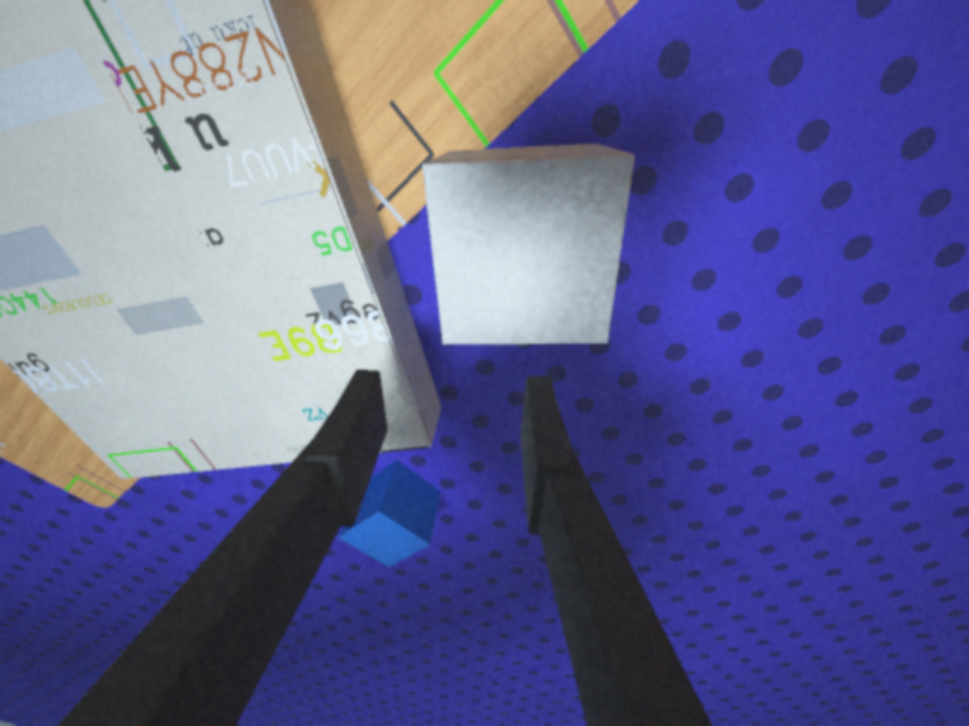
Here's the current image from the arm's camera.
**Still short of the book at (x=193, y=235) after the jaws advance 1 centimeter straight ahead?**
yes

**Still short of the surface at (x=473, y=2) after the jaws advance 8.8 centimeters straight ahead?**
no

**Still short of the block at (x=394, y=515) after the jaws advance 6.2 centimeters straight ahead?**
no

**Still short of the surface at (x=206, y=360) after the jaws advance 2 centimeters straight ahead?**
yes

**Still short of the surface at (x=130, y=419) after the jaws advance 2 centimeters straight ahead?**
yes

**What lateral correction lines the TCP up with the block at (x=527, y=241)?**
0.8 inches right

